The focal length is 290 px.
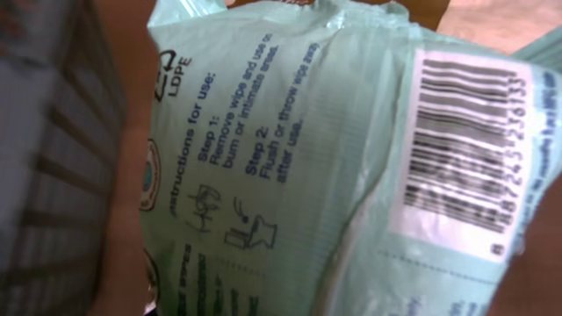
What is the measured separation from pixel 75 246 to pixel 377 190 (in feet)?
1.161

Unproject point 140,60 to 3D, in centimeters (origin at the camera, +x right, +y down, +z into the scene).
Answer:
(-23.6, -16.5, 47.3)

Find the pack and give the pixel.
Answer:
[290,175]

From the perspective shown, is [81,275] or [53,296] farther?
[81,275]

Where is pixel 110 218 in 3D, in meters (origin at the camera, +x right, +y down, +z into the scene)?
(-0.241, 0.083, 0.397)

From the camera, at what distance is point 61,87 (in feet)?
0.761

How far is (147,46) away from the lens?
0.482m

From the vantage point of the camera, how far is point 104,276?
0.376 metres

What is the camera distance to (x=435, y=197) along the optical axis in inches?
2.19

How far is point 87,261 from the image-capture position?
0.340 metres

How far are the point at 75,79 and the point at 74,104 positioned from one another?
0.074 ft

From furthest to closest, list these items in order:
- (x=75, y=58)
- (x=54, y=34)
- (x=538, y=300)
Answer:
1. (x=538, y=300)
2. (x=75, y=58)
3. (x=54, y=34)

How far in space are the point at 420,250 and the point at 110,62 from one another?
37.2cm

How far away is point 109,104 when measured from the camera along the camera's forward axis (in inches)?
12.95

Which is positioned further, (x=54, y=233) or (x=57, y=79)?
(x=54, y=233)

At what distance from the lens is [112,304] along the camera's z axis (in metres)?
0.369

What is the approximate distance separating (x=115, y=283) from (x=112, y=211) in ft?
0.316

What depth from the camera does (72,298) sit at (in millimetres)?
313
